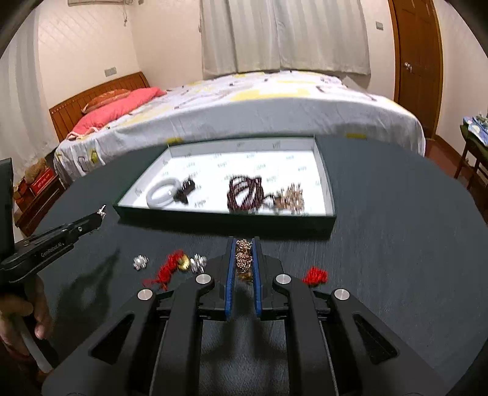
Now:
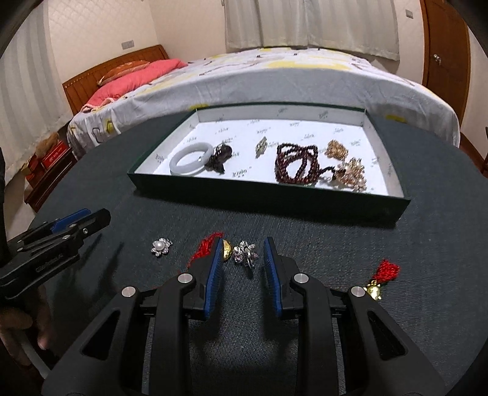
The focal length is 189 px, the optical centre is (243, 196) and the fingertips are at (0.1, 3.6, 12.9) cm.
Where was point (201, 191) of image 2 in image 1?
[169, 219]
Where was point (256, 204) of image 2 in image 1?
[210, 228]
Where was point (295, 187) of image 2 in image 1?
[240, 213]
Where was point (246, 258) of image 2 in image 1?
[199, 268]
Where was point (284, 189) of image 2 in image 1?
[232, 215]
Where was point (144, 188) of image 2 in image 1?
[126, 217]
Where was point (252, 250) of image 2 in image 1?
[203, 261]
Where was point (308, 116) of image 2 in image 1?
[263, 147]
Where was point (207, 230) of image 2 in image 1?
[173, 248]
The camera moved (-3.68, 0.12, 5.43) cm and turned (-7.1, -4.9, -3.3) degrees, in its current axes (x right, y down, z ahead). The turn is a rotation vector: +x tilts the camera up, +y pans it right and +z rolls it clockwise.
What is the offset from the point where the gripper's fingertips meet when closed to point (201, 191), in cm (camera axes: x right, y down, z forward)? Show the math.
Same point in image 1: (169, 219)
Lens distortion: too large to triangulate
Estimated depth ~ 19.5 cm
Right of the camera ~ -4.5 cm
Down from the camera ~ -0.6 cm
From the fingertips = (right, down, depth) - fingertips = (-4.5, -0.6, 19.5) - (0.1, 3.6, 12.9) = (-4.6, -4.2, 6.6) cm
Would the fingertips close on that exact spot? no
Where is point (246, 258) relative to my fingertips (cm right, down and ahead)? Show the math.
Same point in image 1: (199, 268)
Lens distortion: too large to triangulate
Estimated depth ~ 14.7 cm
Right of the camera ~ 0.2 cm
Down from the camera ~ 5.0 cm
From the fingertips = (right, down, depth) - fingertips = (0.2, 5.0, 14.7) - (0.1, 3.6, 12.9) = (0.1, 1.4, 1.8) cm
Would the fingertips close on that exact spot? maybe
